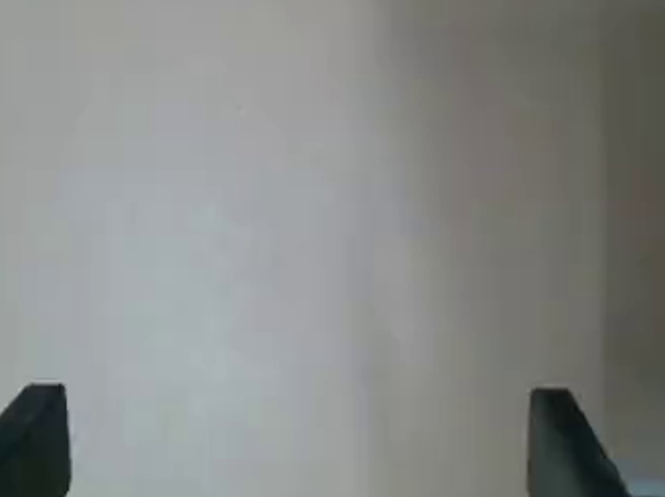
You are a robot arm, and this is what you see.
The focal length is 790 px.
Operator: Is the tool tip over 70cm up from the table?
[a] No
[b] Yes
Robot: a
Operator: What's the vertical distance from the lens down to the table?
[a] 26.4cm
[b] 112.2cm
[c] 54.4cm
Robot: c
